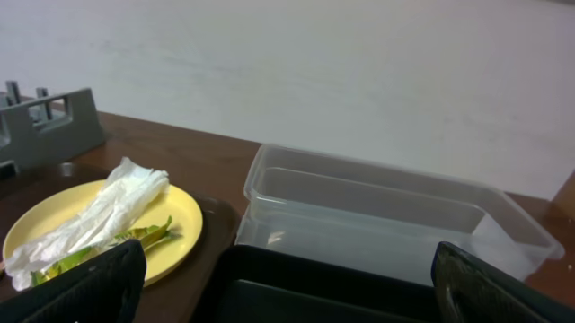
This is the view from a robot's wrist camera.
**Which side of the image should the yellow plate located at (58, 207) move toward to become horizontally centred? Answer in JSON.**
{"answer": "right"}

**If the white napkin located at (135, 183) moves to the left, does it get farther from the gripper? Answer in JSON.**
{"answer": true}

